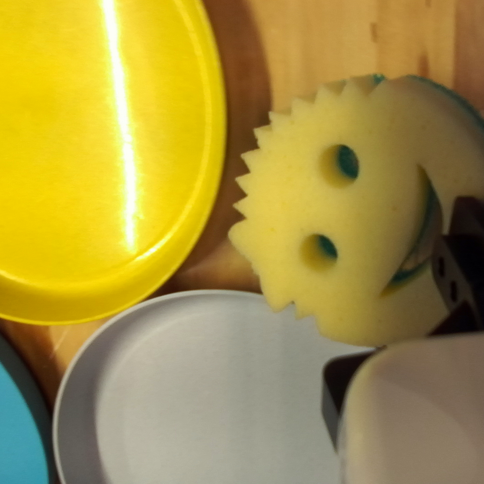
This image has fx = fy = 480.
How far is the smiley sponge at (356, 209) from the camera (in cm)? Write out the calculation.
Physical size ≈ 9.3 cm
Opposite edges: (304, 315), (422, 78)
Size in pixels = √((422 − 304)² + (315 − 78)²) = 265 px
Distance from the camera = focal length × physical size ÷ size in pixels = 480 × 9.3 ÷ 265 = 16.8 cm
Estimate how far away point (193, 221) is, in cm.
25.5
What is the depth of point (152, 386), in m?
0.30
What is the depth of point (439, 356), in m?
0.07
